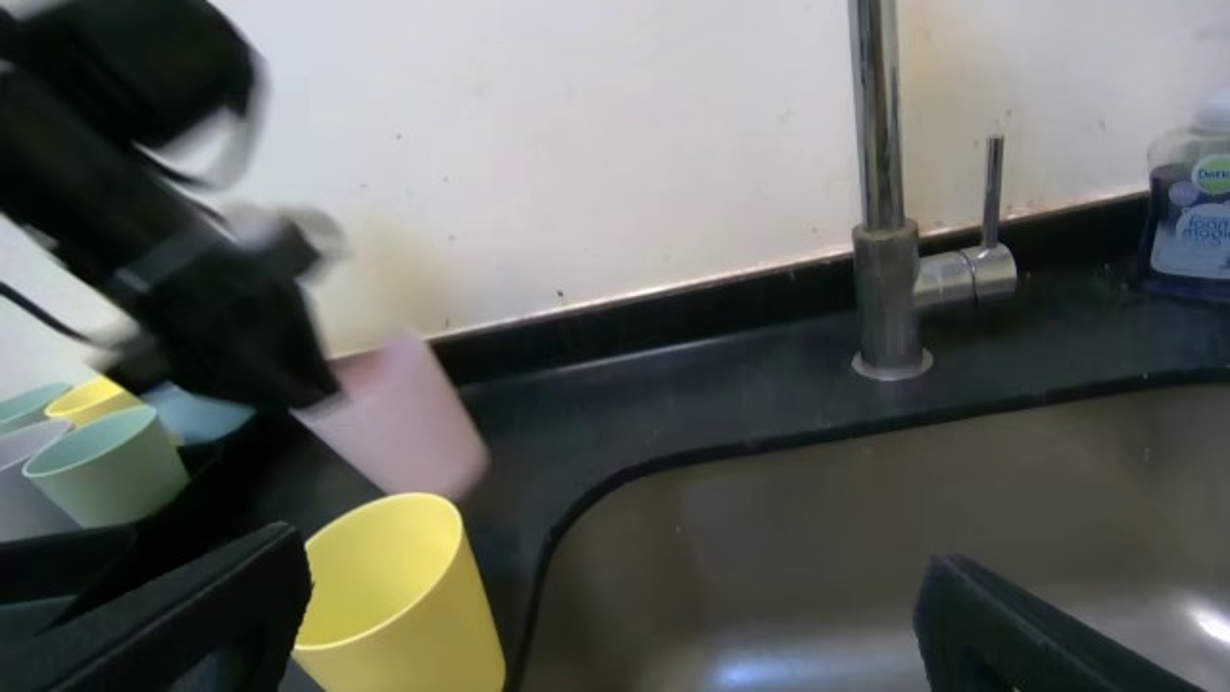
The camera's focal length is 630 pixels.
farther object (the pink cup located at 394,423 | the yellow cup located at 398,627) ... The pink cup.
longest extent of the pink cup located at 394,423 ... 10.5 cm.
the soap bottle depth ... 38.4 cm.
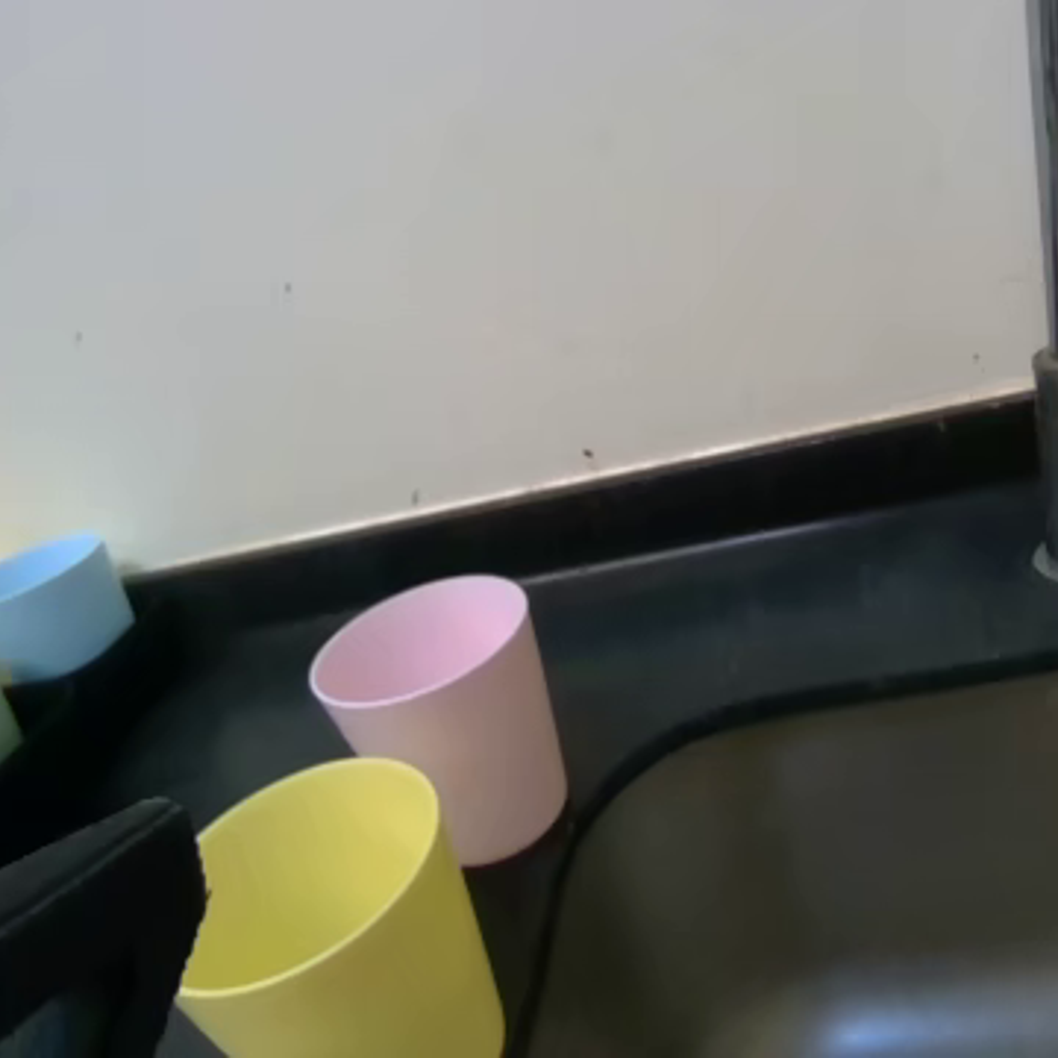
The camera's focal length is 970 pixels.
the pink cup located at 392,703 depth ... 29.4 cm.
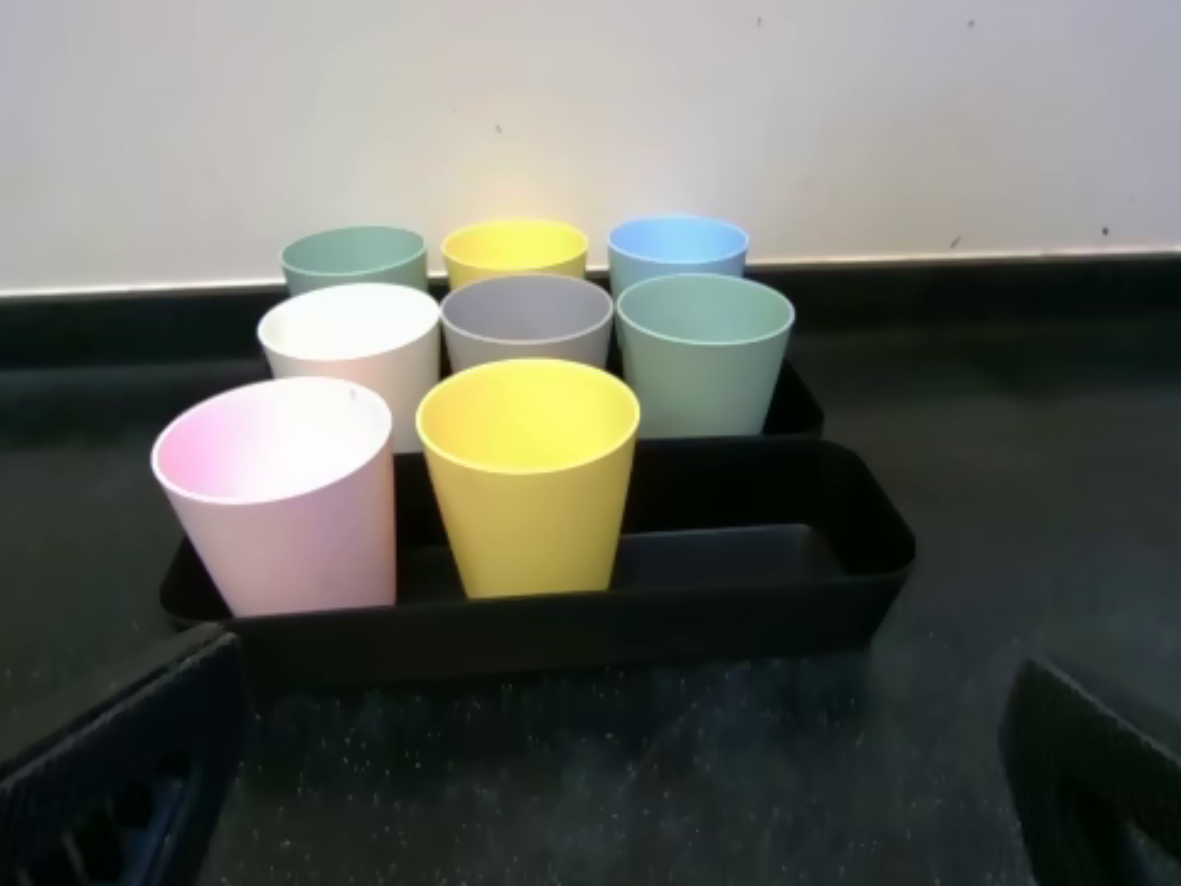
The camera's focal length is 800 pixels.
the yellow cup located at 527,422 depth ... 30.2 cm.
